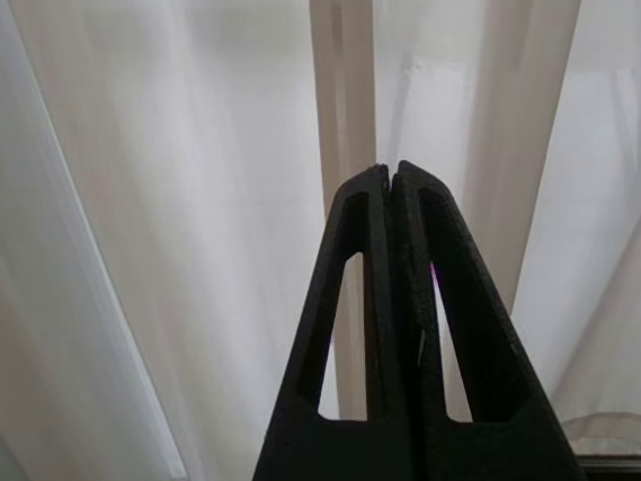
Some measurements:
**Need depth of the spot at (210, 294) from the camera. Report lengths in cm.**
About 68.9 cm.

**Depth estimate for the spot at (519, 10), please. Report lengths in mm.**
About 426 mm.

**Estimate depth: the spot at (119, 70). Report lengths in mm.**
About 531 mm.

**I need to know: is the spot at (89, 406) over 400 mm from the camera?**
Yes.

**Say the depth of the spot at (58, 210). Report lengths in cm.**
About 60.5 cm.

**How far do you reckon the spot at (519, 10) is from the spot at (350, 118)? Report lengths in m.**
About 0.127 m.

